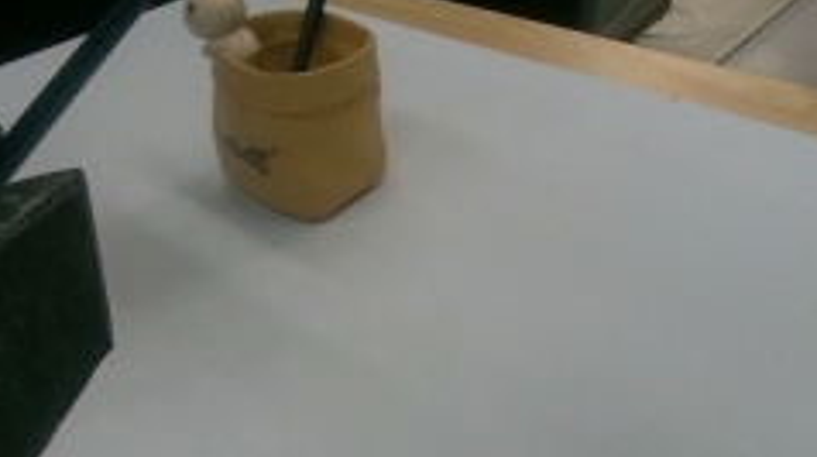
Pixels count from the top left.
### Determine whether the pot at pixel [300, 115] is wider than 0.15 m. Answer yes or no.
No

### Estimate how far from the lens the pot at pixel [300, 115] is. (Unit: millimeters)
319 mm

